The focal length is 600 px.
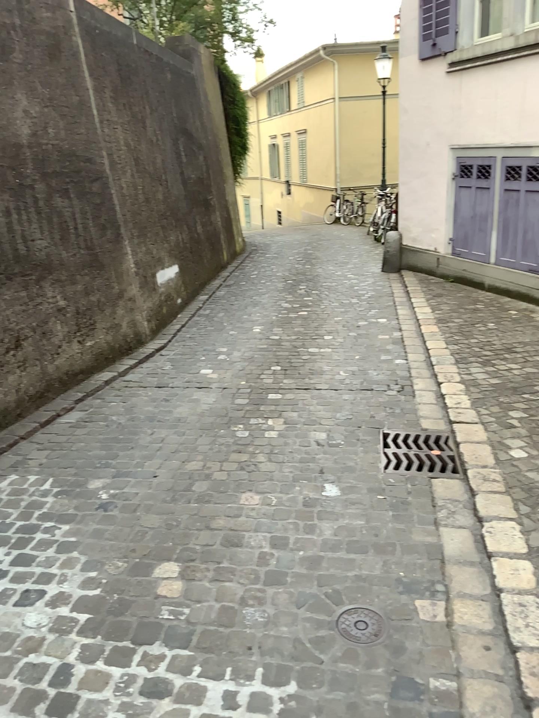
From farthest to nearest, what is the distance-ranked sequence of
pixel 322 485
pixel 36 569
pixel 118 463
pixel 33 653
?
pixel 118 463, pixel 322 485, pixel 36 569, pixel 33 653

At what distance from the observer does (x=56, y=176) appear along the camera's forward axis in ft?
13.6

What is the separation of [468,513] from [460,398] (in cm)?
130

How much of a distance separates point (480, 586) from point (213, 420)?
1.90m

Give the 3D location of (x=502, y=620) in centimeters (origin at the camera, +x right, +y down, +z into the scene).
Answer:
(75, 85, 193)

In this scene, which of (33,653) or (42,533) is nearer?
(33,653)

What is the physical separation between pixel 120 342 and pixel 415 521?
121 inches

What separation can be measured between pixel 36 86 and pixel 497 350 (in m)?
3.83

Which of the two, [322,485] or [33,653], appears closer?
[33,653]

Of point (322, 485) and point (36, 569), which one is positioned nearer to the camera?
point (36, 569)

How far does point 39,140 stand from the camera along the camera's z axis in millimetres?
3990

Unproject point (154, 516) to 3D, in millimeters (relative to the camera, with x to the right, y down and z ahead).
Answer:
(-509, 698, 2615)

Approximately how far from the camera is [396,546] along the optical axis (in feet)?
7.73

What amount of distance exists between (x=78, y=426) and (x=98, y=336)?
1.13m

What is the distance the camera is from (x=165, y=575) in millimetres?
2229

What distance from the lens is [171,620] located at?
200 centimetres

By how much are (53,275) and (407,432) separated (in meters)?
2.55

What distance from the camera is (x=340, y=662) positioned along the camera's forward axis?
5.95 ft

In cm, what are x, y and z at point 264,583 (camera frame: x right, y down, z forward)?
(-2, 82, 217)

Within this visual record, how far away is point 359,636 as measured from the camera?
6.27 ft

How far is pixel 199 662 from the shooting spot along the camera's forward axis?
5.99ft

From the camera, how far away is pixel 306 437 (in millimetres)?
3350

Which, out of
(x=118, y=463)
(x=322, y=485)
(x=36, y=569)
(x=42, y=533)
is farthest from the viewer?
(x=118, y=463)
